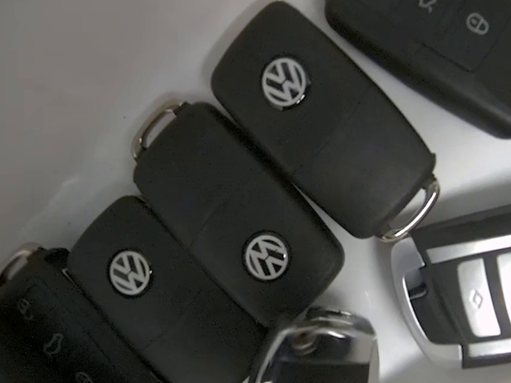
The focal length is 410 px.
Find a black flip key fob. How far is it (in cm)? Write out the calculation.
Pixel: (223, 201)
Edge pixels: (189, 250), (274, 171)
Span in pixels = sqrt((274 - 189)^2 + (250 - 171)^2) = 116 px
Real span ≈ 3.2 cm
Distance from the camera = focal length * real span / span in pixels = 410 * 3.2 / 116 = 11.3 cm
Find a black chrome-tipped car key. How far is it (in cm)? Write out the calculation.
Pixel: (295, 91)
Edge pixels: (238, 36), (420, 221)
Span in pixels = sqrt((420 - 238)^2 + (221 - 36)^2) = 260 px
Real span ≈ 6.9 cm
Distance from the camera = focal length * real span / span in pixels = 410 * 6.9 / 260 = 10.9 cm
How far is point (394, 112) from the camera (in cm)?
10.7
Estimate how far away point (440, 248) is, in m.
0.112
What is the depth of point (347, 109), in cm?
10.6
